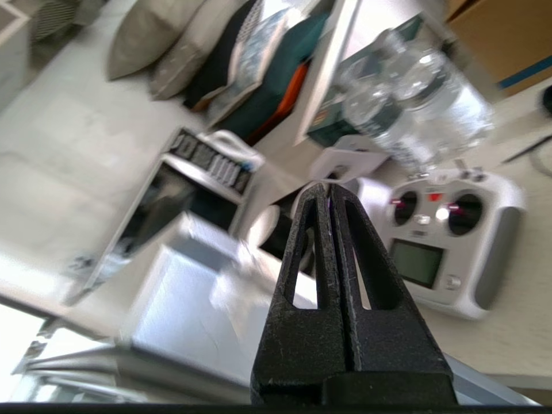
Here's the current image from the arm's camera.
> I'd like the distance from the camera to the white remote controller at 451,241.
0.40 m
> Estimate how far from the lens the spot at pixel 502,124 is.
0.49 m
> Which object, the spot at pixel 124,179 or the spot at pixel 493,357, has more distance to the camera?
the spot at pixel 124,179
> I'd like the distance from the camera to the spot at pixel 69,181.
1.38 m
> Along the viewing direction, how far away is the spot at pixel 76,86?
1.48 m
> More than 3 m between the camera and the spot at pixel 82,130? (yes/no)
no
